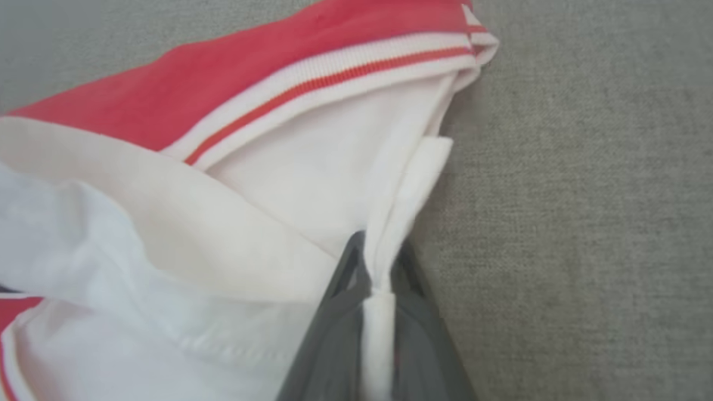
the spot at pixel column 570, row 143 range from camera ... 3.7 inches
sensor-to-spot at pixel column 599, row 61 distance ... 4.0 inches
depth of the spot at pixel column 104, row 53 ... 7.0 inches
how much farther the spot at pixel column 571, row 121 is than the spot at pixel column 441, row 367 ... 1.4 inches
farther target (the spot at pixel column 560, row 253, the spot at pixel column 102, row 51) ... the spot at pixel column 102, row 51
